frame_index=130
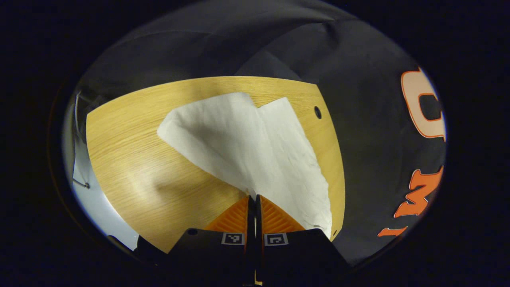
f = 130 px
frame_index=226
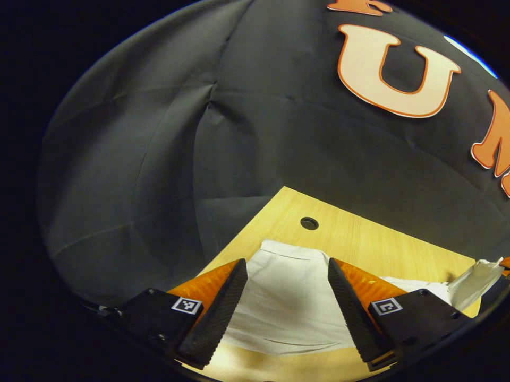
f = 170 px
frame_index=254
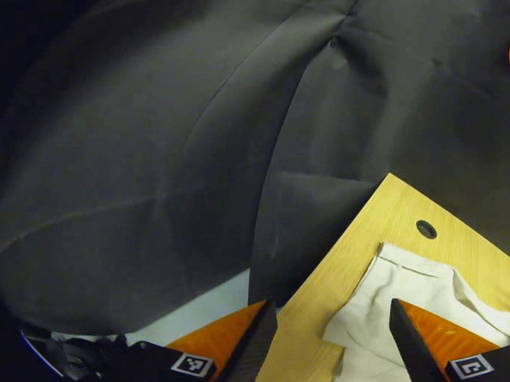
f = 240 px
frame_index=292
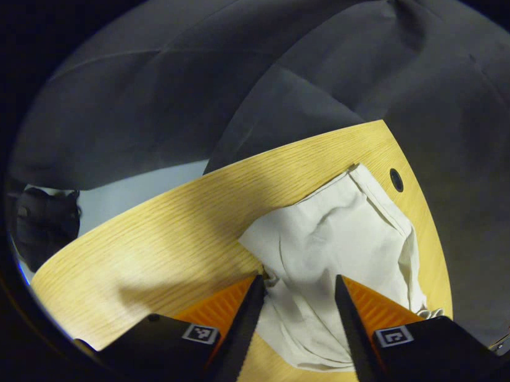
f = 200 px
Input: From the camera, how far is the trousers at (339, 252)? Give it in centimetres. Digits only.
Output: 16.9
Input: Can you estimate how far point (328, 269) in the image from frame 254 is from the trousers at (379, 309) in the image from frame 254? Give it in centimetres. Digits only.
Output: 8.2
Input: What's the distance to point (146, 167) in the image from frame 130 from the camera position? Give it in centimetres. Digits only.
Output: 10.2
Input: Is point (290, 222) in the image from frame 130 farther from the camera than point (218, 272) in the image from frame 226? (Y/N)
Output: N
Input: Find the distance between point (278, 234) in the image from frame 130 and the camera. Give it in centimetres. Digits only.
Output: 6.1
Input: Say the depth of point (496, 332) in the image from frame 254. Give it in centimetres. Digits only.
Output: 13.5
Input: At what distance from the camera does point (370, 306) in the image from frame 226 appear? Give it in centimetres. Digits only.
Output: 5.4
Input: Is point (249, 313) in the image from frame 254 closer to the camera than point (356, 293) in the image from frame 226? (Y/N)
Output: N
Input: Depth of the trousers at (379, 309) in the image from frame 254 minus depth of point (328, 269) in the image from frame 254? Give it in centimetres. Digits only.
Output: -5.0
